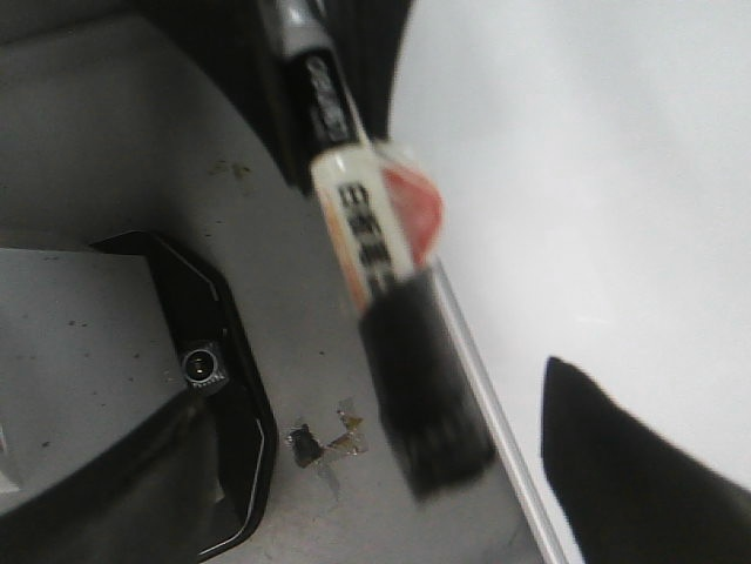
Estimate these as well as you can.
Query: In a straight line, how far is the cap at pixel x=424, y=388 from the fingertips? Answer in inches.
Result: 0.7in
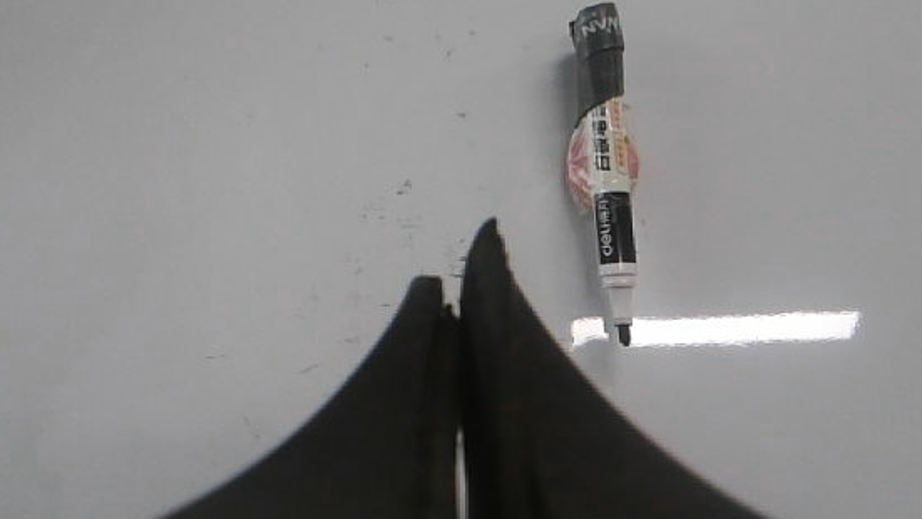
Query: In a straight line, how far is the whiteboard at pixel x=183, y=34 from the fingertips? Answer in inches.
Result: 12.1in
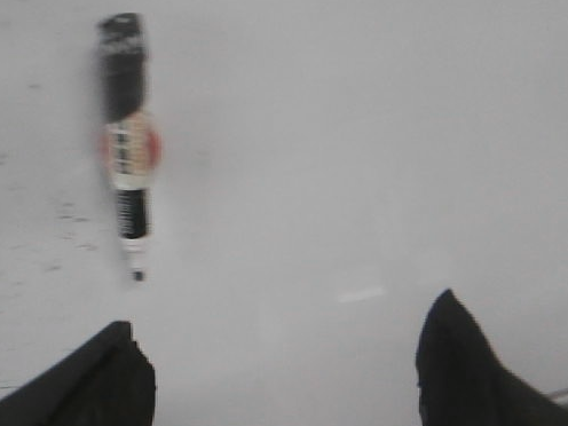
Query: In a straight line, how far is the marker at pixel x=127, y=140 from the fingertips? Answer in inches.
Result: 7.4in
